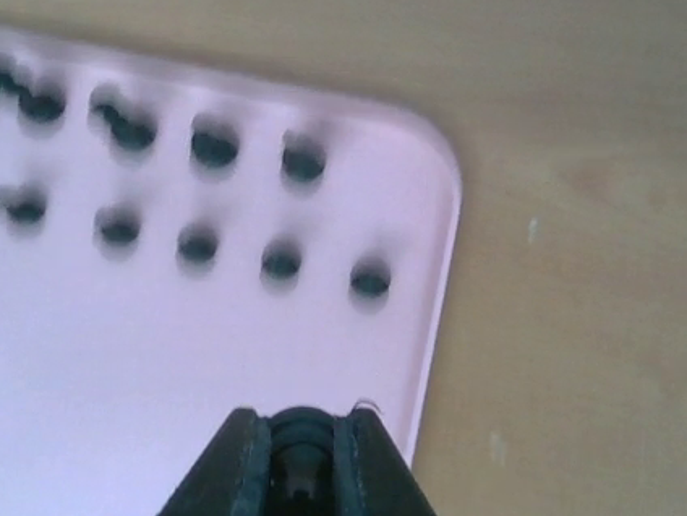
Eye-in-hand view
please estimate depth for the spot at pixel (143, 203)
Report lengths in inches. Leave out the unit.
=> 10.0
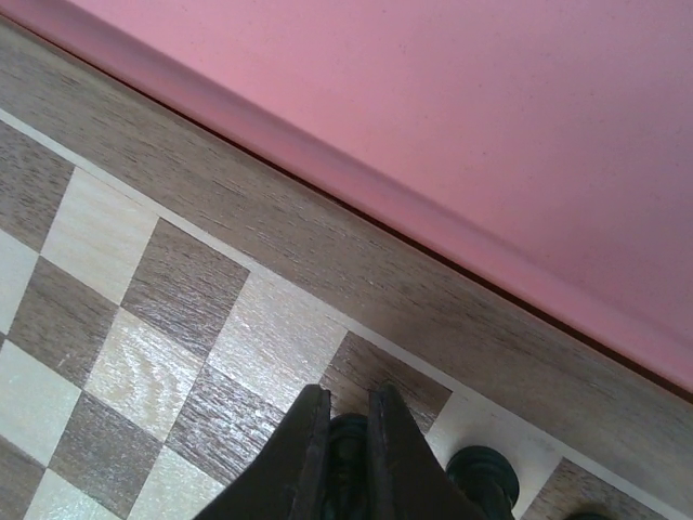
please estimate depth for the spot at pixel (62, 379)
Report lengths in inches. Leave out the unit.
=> 5.1
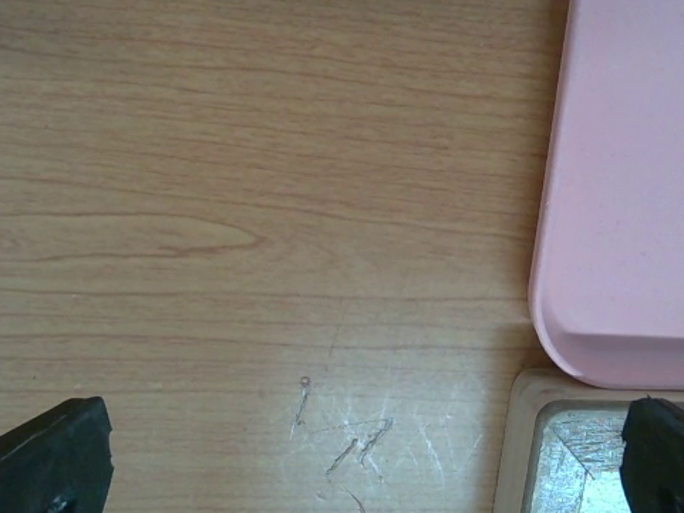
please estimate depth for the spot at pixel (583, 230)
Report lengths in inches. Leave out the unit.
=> 7.0
